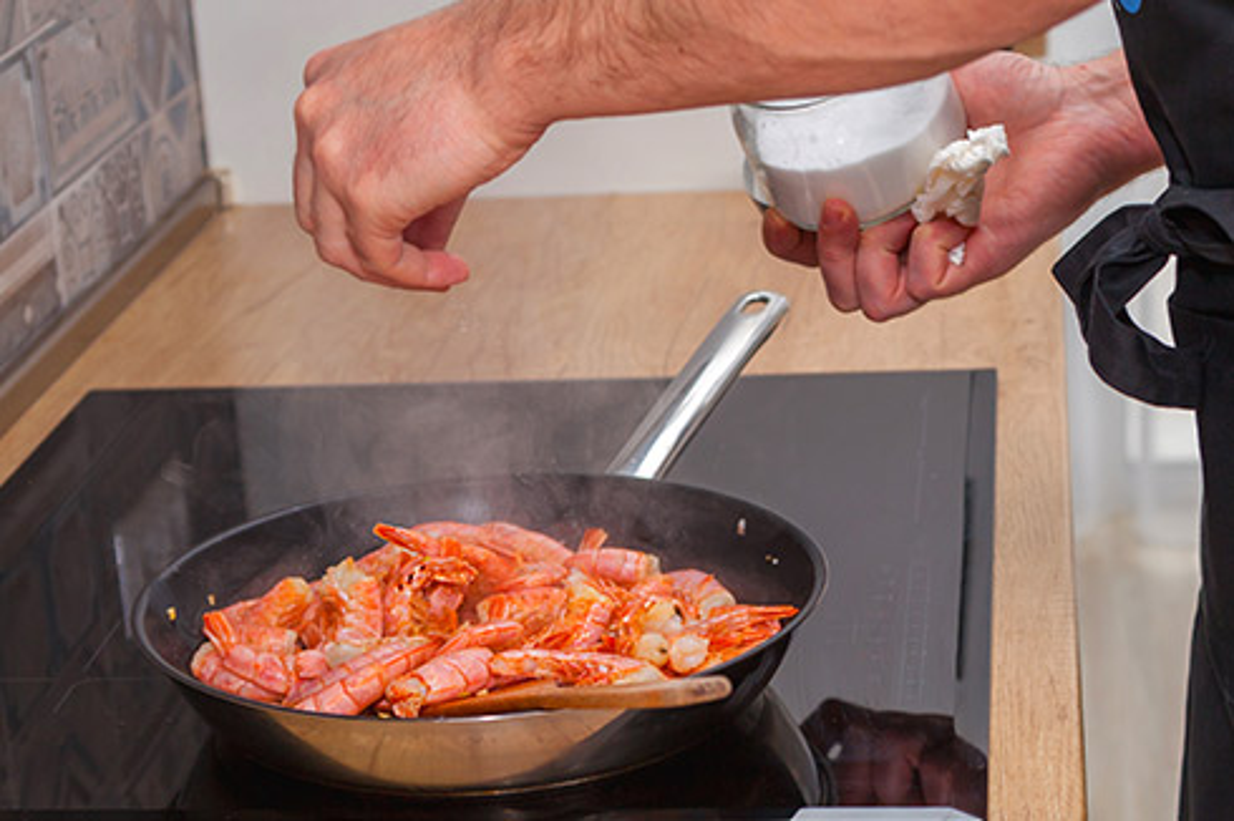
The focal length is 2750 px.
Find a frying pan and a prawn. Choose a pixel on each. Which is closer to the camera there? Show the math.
Frying pan: pixel (532, 504), depth ~ 121.8 cm
Prawn: pixel (441, 681), depth ~ 103.8 cm
Compare the depths: 103.8 < 121.8
Answer: prawn
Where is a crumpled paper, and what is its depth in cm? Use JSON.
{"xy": [960, 177], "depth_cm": 119.0}
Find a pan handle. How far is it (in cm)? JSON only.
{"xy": [698, 386], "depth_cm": 126.3}
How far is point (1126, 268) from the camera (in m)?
1.079
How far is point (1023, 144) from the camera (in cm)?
126.9
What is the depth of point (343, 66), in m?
1.050
